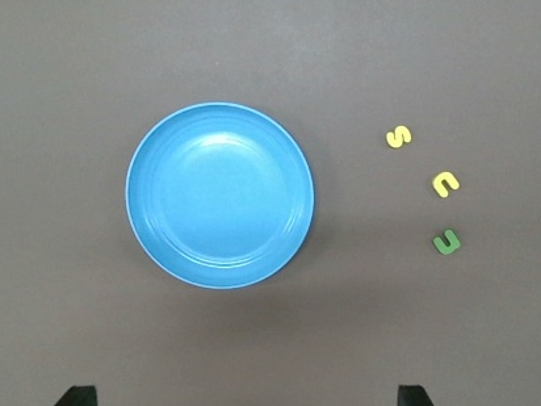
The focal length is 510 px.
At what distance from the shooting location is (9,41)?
542 millimetres

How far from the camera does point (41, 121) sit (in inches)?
21.80

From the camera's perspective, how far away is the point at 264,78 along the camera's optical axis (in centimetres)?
53.6

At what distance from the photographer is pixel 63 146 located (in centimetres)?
55.7

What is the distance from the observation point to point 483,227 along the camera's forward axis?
0.550 meters

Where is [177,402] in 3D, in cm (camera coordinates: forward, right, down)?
(59.8, -10.9, 23.5)

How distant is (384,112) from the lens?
53.6 centimetres

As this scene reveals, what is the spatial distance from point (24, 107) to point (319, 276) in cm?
37.1

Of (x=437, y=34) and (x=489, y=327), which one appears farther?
(x=489, y=327)

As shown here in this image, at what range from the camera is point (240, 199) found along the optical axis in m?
0.553

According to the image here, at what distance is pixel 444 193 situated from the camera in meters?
0.544

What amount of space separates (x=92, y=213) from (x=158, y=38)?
20.3 cm

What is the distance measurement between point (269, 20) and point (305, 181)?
0.171m

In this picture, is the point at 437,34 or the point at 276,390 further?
the point at 276,390

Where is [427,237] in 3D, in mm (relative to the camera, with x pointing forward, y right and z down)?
(554, 172, 38)

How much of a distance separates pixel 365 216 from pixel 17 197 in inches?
15.17

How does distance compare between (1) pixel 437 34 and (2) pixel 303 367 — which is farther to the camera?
(2) pixel 303 367

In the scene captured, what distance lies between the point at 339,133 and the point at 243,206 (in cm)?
13.0

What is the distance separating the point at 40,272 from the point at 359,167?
377 mm

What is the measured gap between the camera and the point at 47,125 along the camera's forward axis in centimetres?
55.4

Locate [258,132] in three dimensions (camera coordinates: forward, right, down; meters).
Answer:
(0.538, -0.013, -0.075)
